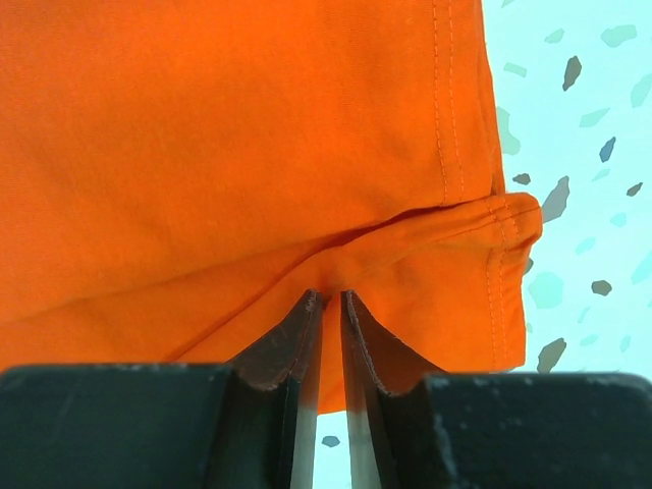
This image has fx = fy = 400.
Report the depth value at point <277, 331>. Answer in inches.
about 4.0 inches

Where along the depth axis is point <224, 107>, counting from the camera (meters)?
about 0.137 meters

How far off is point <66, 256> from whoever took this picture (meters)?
about 0.138 meters

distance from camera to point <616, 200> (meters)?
about 0.189 meters

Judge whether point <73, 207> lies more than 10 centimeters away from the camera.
yes

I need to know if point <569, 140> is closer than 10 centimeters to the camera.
no

